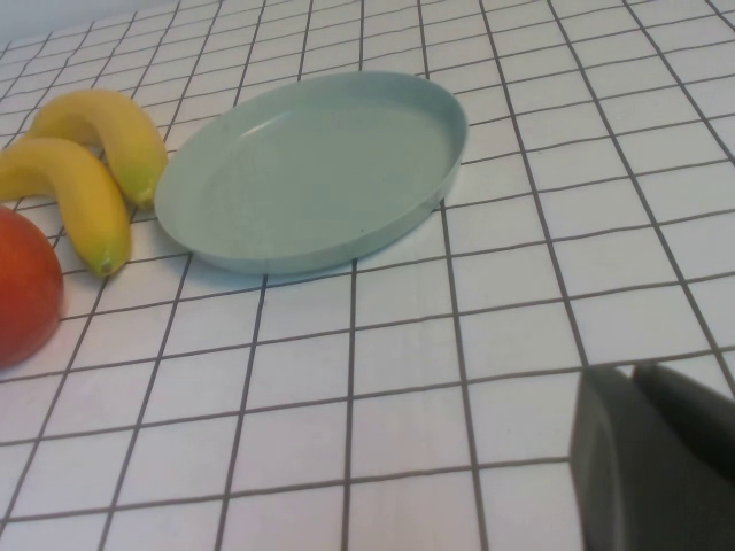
Need the camera-distance difference: point (199, 119) minus point (179, 375). Roughly is fine.
Answer:
Roughly 21 cm.
please estimate depth for point (261, 315)
Roughly is fine.
Answer:
Roughly 36 cm.
How far off is point (142, 220) from whoever took this picture? Roughly is fine.
Answer:
Roughly 44 cm.
